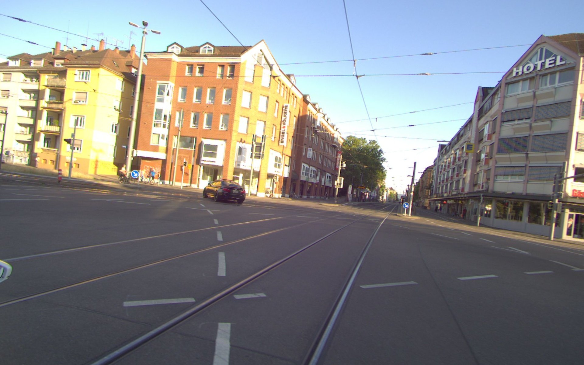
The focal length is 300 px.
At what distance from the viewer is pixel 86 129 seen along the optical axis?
1687 inches

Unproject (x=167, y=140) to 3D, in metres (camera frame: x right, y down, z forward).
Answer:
(-17.20, -6.62, 41.05)

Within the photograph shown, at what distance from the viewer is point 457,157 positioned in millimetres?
58461

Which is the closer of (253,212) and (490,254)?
(490,254)

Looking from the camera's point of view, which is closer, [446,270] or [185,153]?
[446,270]

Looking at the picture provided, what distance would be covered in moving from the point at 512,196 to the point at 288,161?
30.3 meters

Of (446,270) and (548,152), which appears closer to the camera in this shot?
(446,270)

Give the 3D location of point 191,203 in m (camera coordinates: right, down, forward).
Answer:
(-5.46, 0.65, 16.03)

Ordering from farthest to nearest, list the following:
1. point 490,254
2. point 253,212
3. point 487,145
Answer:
point 487,145 → point 253,212 → point 490,254

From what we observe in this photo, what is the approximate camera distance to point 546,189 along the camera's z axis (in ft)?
96.1

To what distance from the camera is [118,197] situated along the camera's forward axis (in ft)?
46.9

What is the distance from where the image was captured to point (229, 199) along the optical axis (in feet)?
65.8

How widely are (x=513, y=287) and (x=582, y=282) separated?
3129mm

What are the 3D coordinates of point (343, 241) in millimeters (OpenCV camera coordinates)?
(1632, 1586, 9708)

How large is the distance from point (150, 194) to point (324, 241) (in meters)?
13.5

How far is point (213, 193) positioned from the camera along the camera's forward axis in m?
20.7

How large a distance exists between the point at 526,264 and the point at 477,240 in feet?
20.4

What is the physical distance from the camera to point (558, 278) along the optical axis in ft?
25.0

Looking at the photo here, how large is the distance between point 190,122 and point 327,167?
40.2 metres

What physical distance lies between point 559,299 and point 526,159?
105 ft

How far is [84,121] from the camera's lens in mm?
42867

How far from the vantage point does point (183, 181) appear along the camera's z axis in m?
40.2

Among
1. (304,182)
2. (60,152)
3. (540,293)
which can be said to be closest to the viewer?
(540,293)
